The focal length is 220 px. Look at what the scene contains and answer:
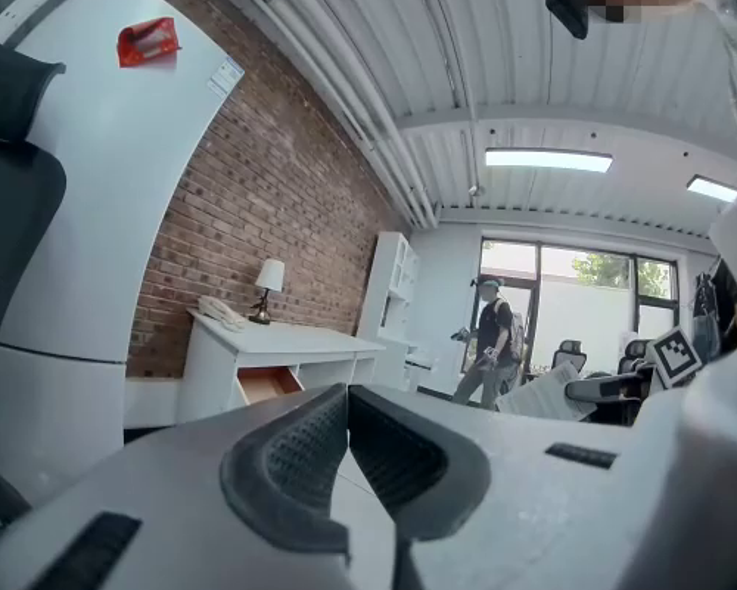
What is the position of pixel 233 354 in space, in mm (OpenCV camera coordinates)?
(-456, 212, 670)

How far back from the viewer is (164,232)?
738mm

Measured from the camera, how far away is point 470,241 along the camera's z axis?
10.803 feet

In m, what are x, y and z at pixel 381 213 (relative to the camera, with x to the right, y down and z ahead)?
(0.163, -0.987, 2.588)

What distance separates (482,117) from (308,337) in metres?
2.198

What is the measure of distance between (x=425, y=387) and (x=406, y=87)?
3.562m

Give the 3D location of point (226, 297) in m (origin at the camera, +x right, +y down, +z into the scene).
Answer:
(-0.787, 0.021, 1.090)

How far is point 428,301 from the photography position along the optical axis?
3.338 m

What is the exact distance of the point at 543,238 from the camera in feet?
9.679

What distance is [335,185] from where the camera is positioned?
1755 mm

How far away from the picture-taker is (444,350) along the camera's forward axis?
10.314 feet

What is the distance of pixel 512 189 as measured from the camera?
258.3 cm

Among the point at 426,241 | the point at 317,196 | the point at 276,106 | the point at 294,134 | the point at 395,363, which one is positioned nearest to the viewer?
the point at 276,106

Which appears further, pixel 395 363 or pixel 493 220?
pixel 493 220

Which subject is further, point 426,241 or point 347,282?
point 426,241

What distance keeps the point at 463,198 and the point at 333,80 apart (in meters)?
2.560

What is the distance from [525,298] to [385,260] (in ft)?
7.902

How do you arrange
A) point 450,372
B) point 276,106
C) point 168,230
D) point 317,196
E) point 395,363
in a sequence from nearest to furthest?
point 168,230 → point 276,106 → point 317,196 → point 395,363 → point 450,372

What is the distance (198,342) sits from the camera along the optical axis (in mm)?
813

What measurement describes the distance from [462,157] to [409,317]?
7.511 ft

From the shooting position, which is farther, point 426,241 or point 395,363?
point 426,241

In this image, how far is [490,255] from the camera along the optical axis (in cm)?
342.2

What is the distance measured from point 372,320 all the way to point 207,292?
1.634m
